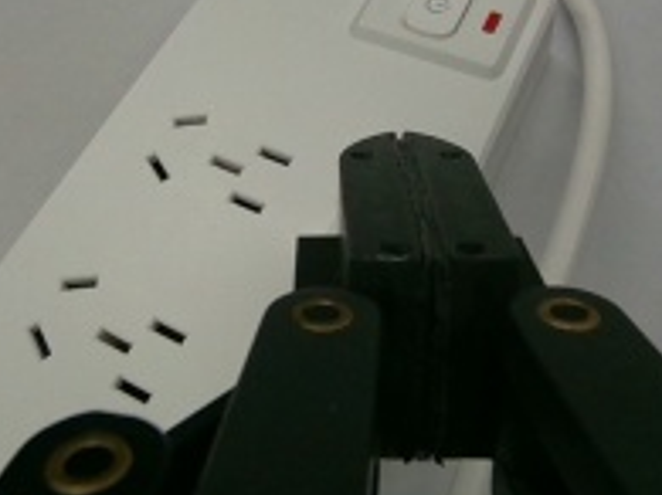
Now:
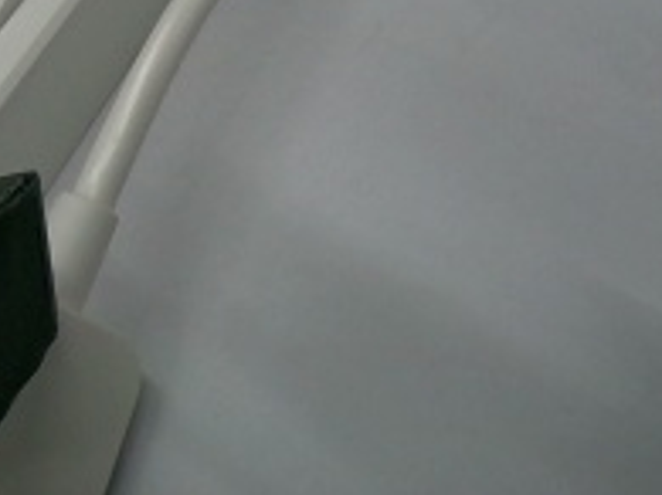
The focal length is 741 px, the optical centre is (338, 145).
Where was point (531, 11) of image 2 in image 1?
out of view
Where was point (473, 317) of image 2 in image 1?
out of view
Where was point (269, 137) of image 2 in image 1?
out of view
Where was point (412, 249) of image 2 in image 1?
out of view
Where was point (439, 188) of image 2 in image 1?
out of view
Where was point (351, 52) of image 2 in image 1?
hidden
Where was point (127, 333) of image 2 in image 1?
out of view
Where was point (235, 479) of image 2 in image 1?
out of view
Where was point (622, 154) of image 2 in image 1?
out of view
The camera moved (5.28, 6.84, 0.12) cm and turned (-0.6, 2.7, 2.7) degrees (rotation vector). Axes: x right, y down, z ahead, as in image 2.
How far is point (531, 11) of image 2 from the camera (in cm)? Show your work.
Match in image 1: out of view, so can't triangulate
Depth by eye: about 15.5 cm
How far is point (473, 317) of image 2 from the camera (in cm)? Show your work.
Match in image 1: out of view, so can't triangulate
Depth by eye: about 12.3 cm
